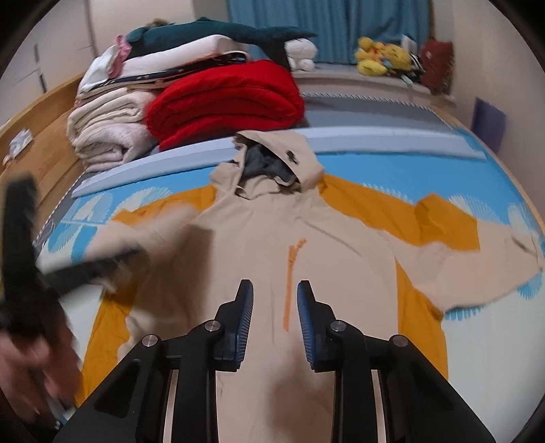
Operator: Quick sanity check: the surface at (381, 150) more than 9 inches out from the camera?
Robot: Yes.
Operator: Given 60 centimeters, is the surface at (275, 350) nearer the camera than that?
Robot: Yes.
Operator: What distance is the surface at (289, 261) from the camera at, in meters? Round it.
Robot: Roughly 0.33 meters.
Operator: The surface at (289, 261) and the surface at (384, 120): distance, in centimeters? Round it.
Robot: Roughly 74 centimeters.
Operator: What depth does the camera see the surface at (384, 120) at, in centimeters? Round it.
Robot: Roughly 68 centimeters.
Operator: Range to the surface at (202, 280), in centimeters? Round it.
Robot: Roughly 32 centimeters.
